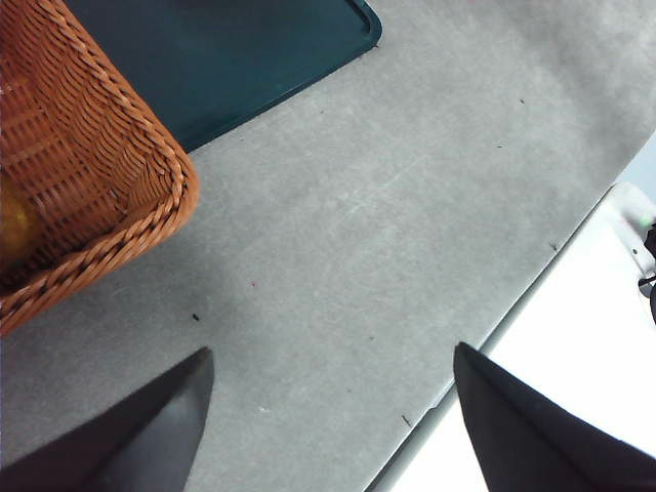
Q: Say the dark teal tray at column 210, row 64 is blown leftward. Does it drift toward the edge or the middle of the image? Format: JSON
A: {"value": "the edge"}
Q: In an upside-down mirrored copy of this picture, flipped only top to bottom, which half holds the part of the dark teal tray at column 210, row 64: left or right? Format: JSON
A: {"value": "left"}
